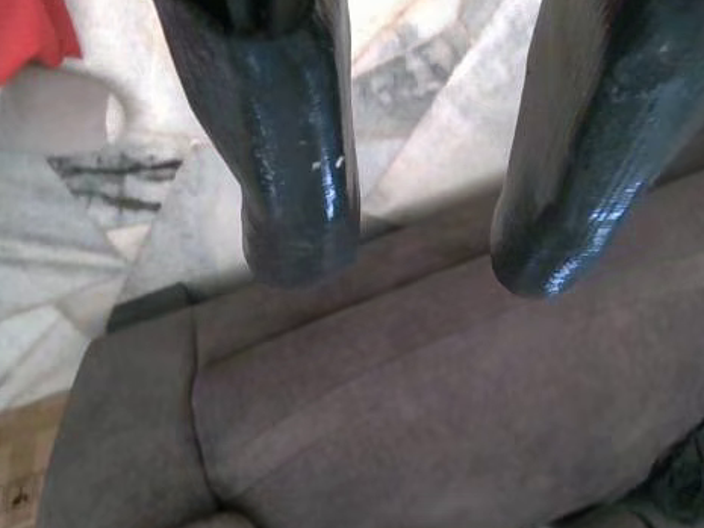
pixel x=476, y=14 depth value: 0.820 m.
pixel x=462, y=46 depth estimate: 0.847 m.
distance from camera to pixel x=258, y=366: 0.776 m.
pixel x=199, y=306 depth value: 0.927 m.
pixel x=367, y=353 or pixel x=64, y=273 farther away: Pixel x=64, y=273.
depth to pixel x=607, y=492: 0.900 m.
distance from pixel x=607, y=492 to pixel x=258, y=366: 0.577 m.
